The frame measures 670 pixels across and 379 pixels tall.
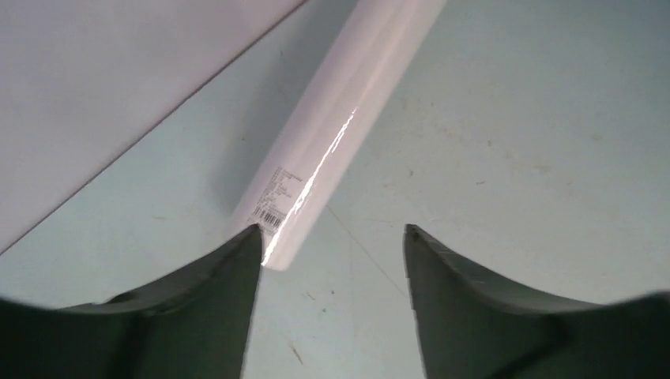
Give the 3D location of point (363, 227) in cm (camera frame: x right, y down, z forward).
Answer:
(2.4, 3.4, 31.5)

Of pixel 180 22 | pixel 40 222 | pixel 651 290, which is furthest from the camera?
pixel 40 222

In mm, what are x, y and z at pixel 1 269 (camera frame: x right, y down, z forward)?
(-357, 84, 360)

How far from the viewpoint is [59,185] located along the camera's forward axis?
325 millimetres

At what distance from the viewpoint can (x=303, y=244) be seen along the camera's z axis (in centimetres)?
32.2

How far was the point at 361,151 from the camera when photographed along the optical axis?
31.8 cm

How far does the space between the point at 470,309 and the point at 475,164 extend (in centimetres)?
25.2

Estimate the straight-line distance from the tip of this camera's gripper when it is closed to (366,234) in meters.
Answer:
0.17

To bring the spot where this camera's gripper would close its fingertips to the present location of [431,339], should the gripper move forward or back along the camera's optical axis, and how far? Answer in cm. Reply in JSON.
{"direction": "back", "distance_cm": 4.2}

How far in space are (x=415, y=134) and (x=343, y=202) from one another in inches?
3.59

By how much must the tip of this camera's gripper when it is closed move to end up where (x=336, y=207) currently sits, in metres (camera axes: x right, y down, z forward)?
(0.002, -0.002, 0.169)

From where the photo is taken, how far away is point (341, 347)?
0.31 meters

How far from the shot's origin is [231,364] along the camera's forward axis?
0.10 meters

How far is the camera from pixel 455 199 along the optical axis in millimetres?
305

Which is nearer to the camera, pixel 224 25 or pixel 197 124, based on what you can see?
pixel 224 25

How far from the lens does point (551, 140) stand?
29.7 cm

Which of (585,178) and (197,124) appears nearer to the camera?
(585,178)

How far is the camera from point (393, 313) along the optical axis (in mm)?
308

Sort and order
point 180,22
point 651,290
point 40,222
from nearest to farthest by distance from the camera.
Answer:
point 180,22
point 651,290
point 40,222

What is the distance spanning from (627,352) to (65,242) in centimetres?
44.7

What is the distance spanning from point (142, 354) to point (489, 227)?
29.5 cm

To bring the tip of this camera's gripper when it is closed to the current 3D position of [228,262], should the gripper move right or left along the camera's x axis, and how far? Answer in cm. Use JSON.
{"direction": "left", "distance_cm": 3.1}

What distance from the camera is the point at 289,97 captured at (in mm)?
329

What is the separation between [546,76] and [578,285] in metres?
0.18

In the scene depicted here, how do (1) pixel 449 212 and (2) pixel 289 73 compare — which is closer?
(1) pixel 449 212

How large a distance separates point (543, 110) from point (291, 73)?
23.3cm

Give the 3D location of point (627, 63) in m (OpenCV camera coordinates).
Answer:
(0.253, -0.110, 0.292)
